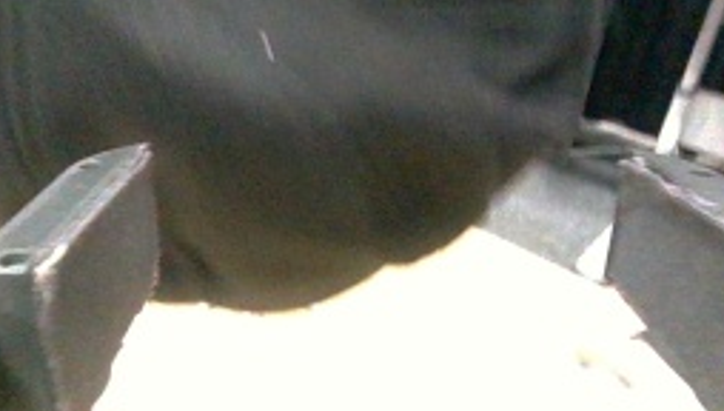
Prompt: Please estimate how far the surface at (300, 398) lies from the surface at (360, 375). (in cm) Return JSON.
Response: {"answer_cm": 5.0}

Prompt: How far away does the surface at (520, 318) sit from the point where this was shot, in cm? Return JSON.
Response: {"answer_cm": 54.2}

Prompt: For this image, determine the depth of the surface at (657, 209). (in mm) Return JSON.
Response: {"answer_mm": 88}

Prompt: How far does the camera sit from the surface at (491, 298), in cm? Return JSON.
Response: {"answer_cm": 55.9}

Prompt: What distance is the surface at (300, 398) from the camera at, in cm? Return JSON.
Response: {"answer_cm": 44.0}

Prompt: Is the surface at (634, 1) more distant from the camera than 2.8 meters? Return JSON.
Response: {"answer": false}

